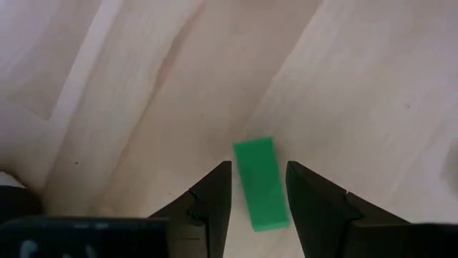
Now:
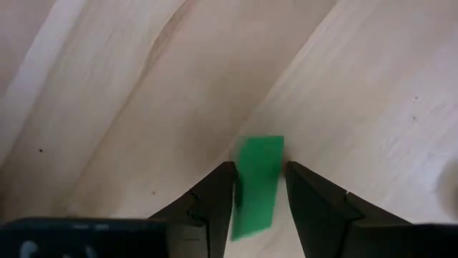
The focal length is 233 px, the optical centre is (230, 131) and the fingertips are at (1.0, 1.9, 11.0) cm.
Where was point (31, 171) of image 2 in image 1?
[70, 181]
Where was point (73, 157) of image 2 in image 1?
[102, 165]
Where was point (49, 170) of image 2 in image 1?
[83, 178]
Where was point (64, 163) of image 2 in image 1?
[95, 171]
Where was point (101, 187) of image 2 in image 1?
[126, 191]
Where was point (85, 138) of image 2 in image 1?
[110, 150]
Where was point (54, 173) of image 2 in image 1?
[87, 181]
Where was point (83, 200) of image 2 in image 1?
[111, 203]
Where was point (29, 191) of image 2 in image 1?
[69, 198]
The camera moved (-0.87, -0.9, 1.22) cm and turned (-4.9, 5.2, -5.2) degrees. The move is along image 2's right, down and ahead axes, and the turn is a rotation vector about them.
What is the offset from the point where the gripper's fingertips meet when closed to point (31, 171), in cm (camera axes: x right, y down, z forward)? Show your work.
Match in image 1: (70, 181)
Lens distortion: small
Without the rotation = (70, 181) rotated by (4.9, -5.2, 5.2) degrees = (36, 147)
Disparity in y = 147 - 171 = -24 px
Pixels from centre = 147 - 131 = 16 px
Depth = (focal length * move down - pixels from centre * move ahead) / disparity = (233 * (-0.9) - 16 * 1.22) / (-24) = (-209.7 - 19.52) / (-24) = -229.22 / (-24) = 9.6 cm
Right of the camera = (x - centre x) * depth / focal length = (31 - 230) * 9.6 / 233 = -8.2 cm
Down from the camera = (y - centre y) * depth / focal length = (171 - 131) * 9.6 / 233 = 1.6 cm
From the fingertips = (right, down, depth) - fingertips = (-8.2, 1.6, 9.6) - (1.0, 1.9, 11.0) = (-9.2, -0.3, -1.4) cm
Would the fingertips close on that exact spot? no
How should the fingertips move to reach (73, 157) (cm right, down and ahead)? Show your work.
Match in image 1: (102, 165)
Lens distortion: small
Without the rotation = (102, 165) rotated by (4.9, -5.2, 5.2) degrees = (72, 133)
Disparity in y = 133 - 157 = -24 px
Pixels from centre = 133 - 131 = 2 px
Depth = (focal length * move down - pixels from centre * move ahead) / disparity = (233 * (-0.9) - 2 * 1.22) / (-24) = (-209.7 - 2.44) / (-24) = -212.14 / (-24) = 8.8 cm
Right of the camera ≈ -6.1 cm
Down from the camera ≈ 1.0 cm
From the fingertips = (right, down, depth) - fingertips = (-6.1, 1.0, 8.8) - (1.0, 1.9, 11.0) = (-7.1, -0.9, -2.2) cm
Would the fingertips close on that exact spot? no
